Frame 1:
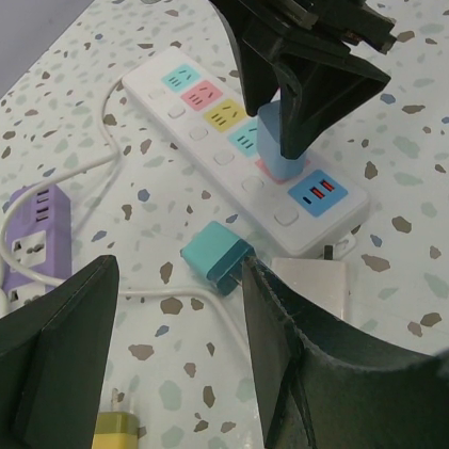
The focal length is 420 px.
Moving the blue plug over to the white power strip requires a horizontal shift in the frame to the right.
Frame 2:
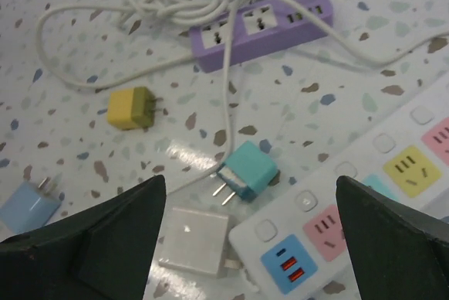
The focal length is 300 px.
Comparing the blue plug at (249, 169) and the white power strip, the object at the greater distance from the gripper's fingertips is the white power strip.
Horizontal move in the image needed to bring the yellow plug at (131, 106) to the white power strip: right.
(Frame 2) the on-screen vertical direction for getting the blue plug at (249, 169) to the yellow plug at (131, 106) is up
